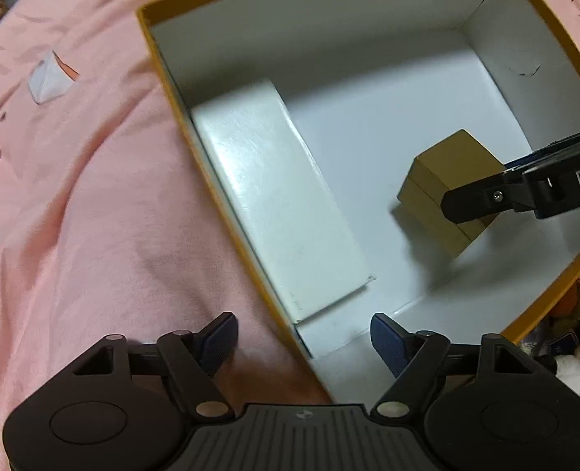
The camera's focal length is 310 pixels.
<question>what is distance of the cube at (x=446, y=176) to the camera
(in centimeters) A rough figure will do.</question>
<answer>Roughly 16 centimeters</answer>
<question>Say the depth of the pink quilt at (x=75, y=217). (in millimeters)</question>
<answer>Roughly 137 millimeters</answer>
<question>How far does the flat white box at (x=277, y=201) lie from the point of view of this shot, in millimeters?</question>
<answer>Roughly 187 millimeters</answer>
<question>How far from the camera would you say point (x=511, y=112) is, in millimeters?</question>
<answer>Roughly 238 millimeters</answer>
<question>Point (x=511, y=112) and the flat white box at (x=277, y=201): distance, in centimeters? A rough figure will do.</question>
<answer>Roughly 26 centimeters</answer>
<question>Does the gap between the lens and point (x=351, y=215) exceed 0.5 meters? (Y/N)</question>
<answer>N</answer>
